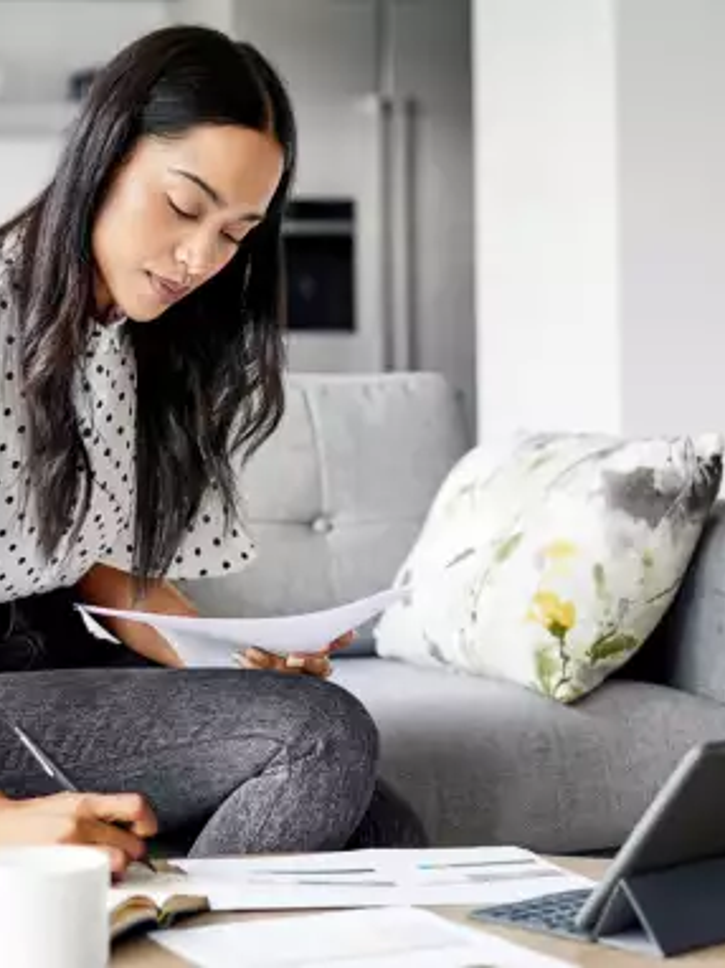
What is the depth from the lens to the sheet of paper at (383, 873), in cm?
139.8
